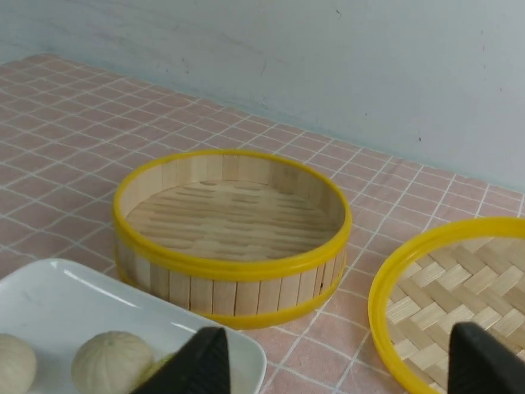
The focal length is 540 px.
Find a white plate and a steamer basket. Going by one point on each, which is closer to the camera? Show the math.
White plate: at (56, 303), depth: about 44.6 cm
Steamer basket: at (234, 219), depth: about 55.2 cm
Compare the depths: 44.6 < 55.2
Closer: white plate
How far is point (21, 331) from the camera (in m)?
0.42
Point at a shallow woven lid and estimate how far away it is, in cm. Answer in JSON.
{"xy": [510, 284], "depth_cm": 49.5}
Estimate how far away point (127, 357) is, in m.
0.36
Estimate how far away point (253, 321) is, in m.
0.45
